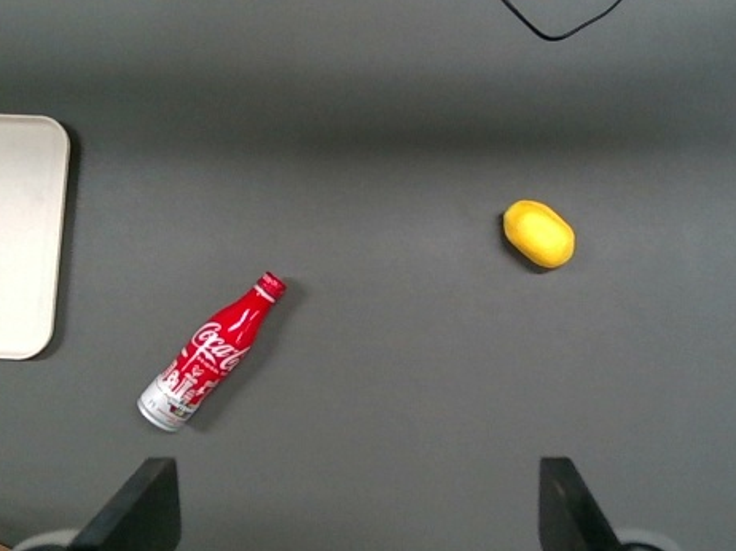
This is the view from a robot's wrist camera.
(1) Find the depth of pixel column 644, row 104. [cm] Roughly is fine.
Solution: about 67 cm
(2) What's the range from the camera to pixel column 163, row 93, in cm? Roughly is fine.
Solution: about 69 cm
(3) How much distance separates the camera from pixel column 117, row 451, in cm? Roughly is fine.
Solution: about 67 cm
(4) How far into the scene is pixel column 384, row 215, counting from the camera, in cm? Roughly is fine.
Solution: about 67 cm
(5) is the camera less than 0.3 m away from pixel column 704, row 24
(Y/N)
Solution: N
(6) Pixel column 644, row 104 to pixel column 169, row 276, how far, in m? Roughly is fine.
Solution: about 0.56 m
